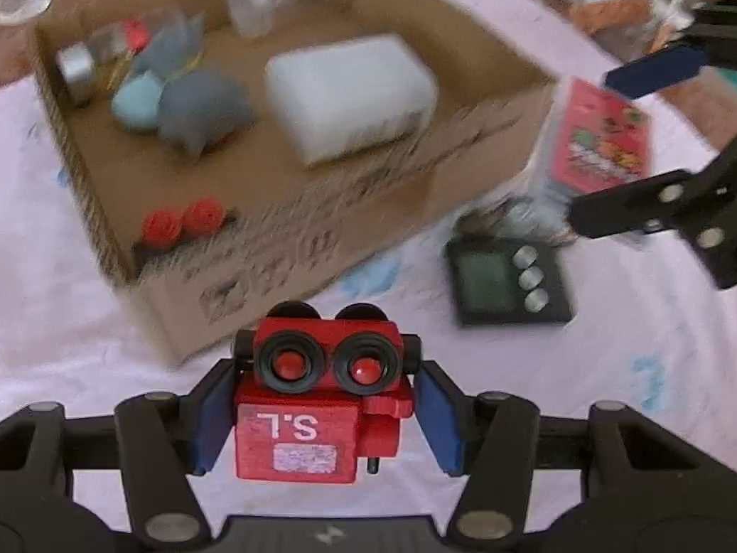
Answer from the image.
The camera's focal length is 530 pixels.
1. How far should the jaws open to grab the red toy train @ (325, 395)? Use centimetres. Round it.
5 centimetres
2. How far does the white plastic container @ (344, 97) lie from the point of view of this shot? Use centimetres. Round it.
27 centimetres
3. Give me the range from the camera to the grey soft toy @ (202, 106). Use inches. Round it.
11 inches
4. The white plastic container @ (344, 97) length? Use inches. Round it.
4 inches
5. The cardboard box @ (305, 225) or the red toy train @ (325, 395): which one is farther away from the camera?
The cardboard box
